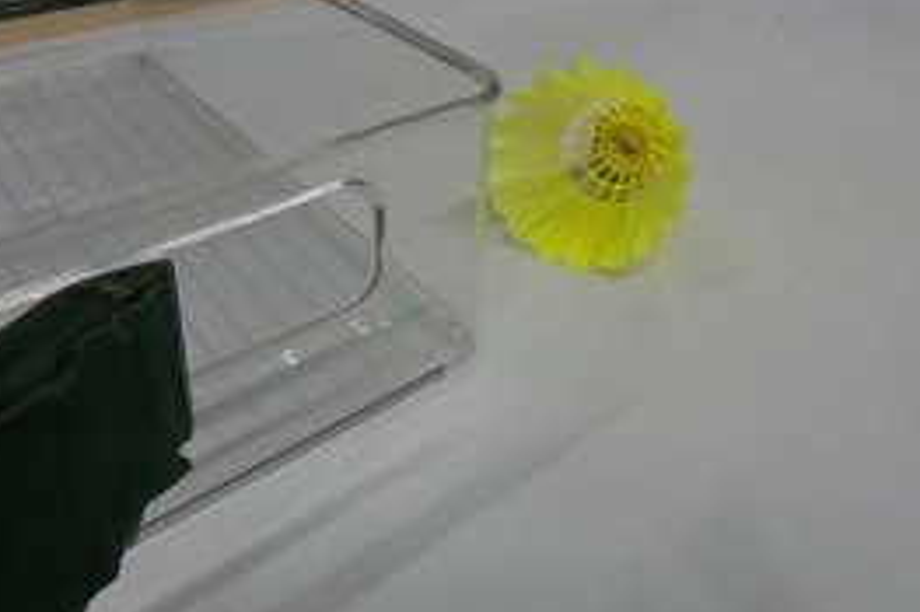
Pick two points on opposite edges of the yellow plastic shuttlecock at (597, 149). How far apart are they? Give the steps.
Actual span ≈ 6.3 cm
Edges: (531, 243), (645, 84)
Span in pixels = sqrt((645 - 531)^2 + (243 - 84)^2) = 196 px
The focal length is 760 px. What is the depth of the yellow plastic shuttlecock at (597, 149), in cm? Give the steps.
Depth = focal length * actual span / span in pixels = 760 * 6.3 / 196 = 24.4 cm
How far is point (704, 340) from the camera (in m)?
0.22
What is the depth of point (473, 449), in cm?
18.5
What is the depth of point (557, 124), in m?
0.24
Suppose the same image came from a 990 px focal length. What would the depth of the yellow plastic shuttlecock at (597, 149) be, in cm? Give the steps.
Depth = focal length * actual span / span in pixels = 990 * 6.3 / 196 = 31.8 cm
